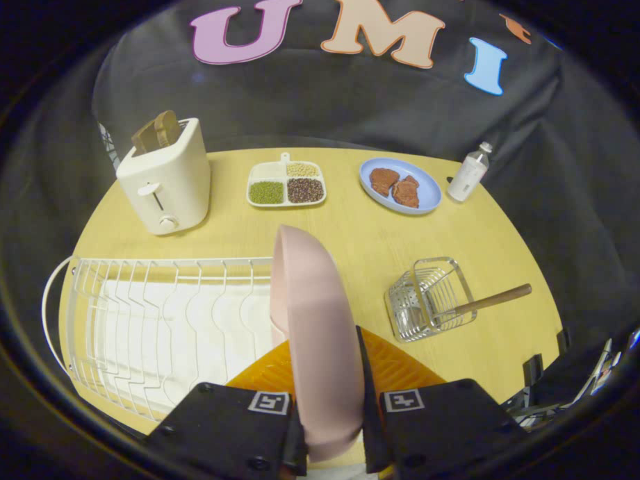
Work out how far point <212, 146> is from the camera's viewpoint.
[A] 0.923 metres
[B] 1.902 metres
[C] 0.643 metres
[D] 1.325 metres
[C]

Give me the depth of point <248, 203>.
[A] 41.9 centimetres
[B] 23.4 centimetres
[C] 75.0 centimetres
[A]

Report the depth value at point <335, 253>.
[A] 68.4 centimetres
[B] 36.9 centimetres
[B]

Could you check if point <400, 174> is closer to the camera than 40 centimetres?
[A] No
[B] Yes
[A]

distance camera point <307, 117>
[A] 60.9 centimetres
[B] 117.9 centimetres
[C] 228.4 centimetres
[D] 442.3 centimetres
[A]

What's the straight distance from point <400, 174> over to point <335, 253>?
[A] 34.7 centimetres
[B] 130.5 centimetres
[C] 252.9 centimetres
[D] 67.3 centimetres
[A]

